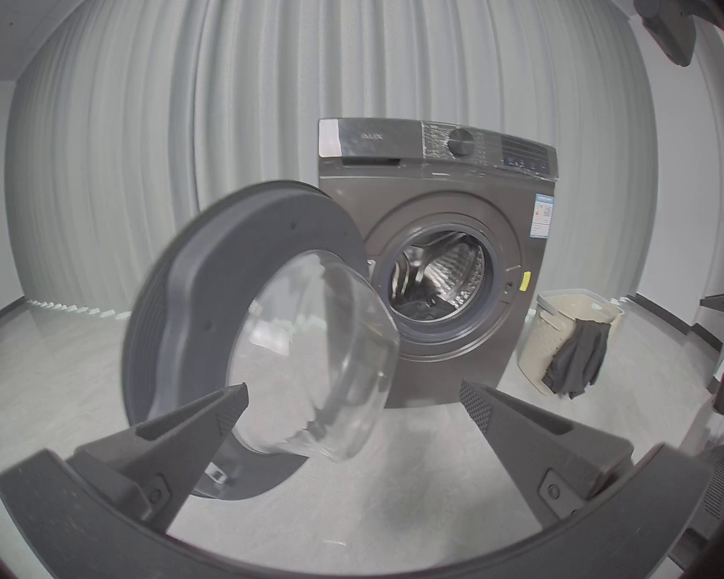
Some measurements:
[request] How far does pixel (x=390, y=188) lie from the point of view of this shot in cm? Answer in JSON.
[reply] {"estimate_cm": 44}
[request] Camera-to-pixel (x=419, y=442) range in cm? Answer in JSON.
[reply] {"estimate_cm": 62}
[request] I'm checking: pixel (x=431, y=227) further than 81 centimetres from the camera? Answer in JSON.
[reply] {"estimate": false}
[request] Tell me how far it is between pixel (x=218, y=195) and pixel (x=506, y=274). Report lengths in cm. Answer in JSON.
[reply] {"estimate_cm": 118}
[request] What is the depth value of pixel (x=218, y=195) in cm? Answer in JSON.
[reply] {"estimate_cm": 87}
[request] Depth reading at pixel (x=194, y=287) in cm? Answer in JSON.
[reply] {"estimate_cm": 14}
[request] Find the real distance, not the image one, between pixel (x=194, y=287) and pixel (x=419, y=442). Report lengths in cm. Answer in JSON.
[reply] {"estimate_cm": 74}
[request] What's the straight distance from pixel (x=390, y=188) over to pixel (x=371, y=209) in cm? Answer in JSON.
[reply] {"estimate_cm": 6}
